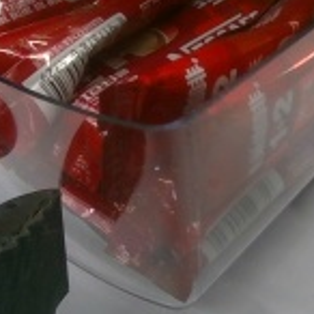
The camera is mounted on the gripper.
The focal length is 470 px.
Q: Depth-wise, the spot at pixel <18, 295> or the spot at pixel <244, 224>: which comes first?
A: spot at pixel <18, 295>
Q: Are the camera and the spot at pixel <276, 179> separated by more than 20 centimeters? Return a boolean.
A: False
Q: Quick one: the spot at pixel <261, 156> or the spot at pixel <306, 125>, which is farther out from the camera?
A: spot at pixel <306, 125>
Q: How far back from the lens is the spot at pixel <5, 241>? Give it in centimetres. Round it.
A: 7
Q: Where along the depth axis is the spot at pixel <276, 259>, counting from the camera? Give it in centimetres. Round it.
A: 15
